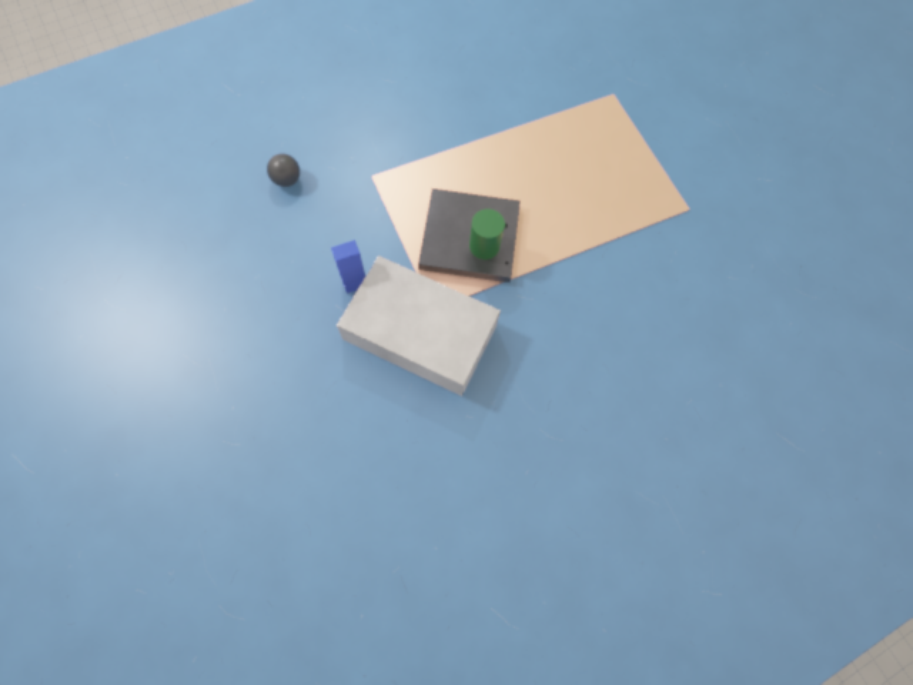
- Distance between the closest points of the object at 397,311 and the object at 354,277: 0.6 cm
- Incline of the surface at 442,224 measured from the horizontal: 0 deg
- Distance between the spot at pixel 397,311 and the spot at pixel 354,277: 7.4 cm
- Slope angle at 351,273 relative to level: 90 deg
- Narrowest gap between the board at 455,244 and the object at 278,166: 17.5 cm
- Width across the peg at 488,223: 3.9 cm
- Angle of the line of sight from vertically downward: 20 deg
